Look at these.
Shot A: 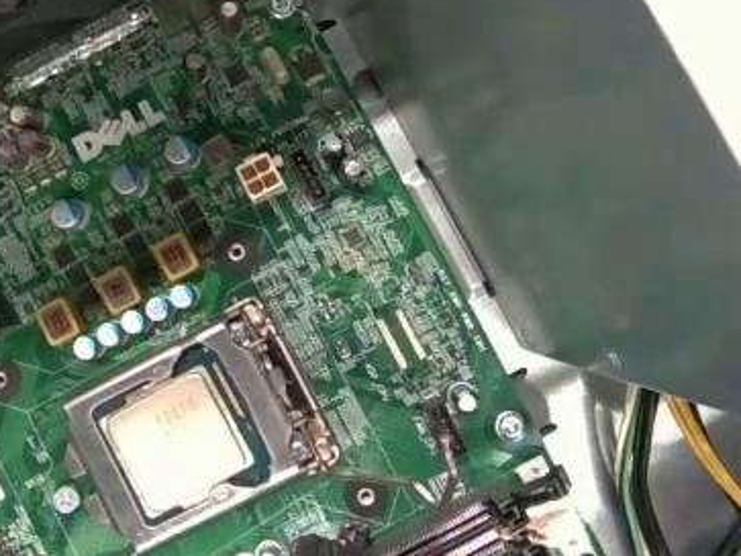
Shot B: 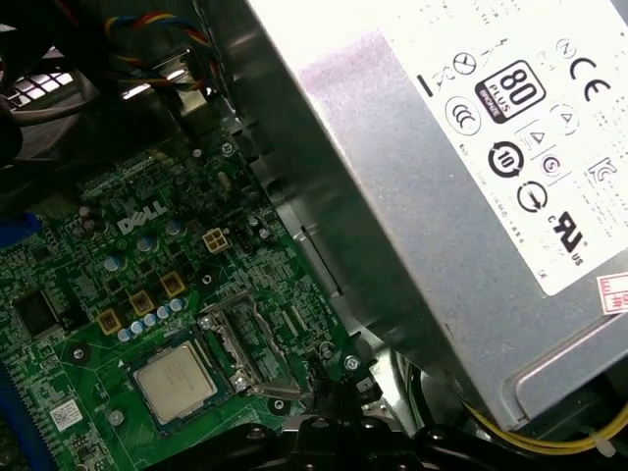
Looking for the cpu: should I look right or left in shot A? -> Left
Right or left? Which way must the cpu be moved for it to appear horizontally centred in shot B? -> Right
